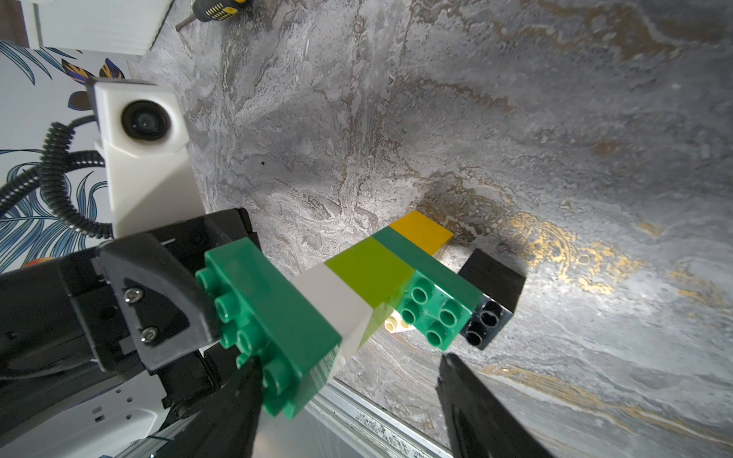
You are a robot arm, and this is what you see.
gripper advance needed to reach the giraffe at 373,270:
3.9 centimetres.
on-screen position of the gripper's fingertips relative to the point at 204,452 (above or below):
Above.
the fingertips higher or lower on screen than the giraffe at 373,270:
Lower.
